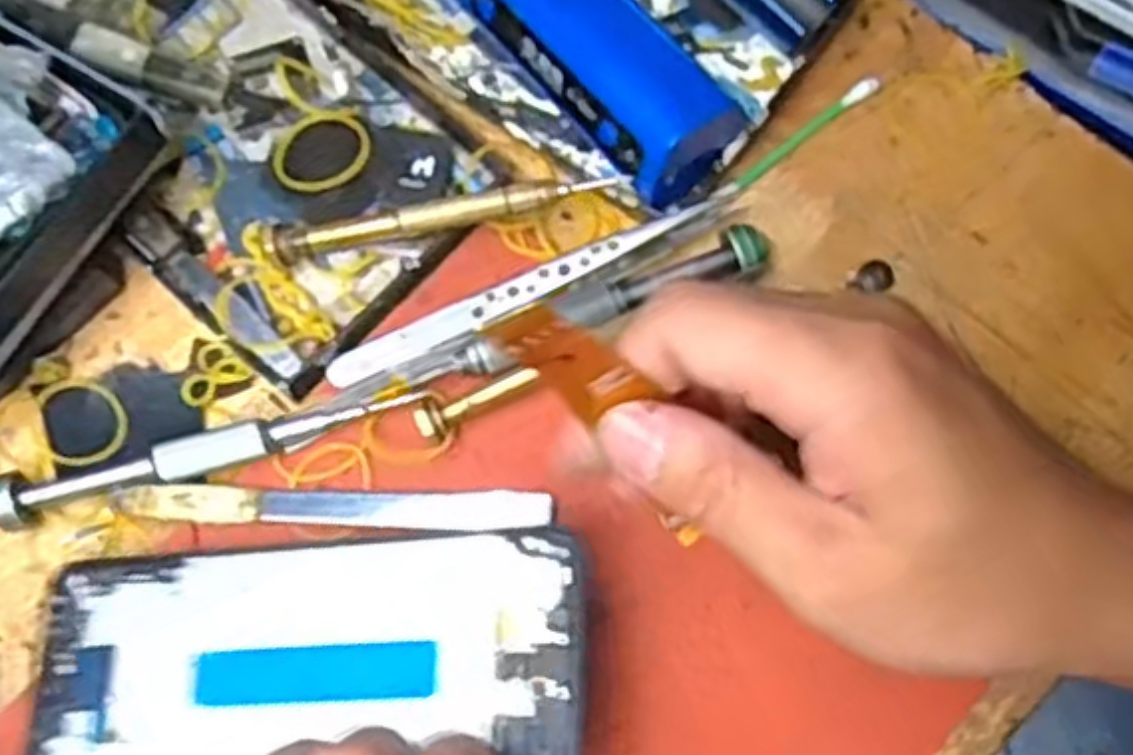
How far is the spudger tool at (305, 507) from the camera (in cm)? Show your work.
Edge pixels: (109, 507), (556, 515)
Real span across the view ≈ 12.9 cm
Apparent span = sqrt((556 - 109)^2 + (515 - 507)^2) = 447 px
Focal length ≈ 1180 px
Depth = focal length * real span / apparent span = 1180 * 12.9 / 447 = 34.1 cm
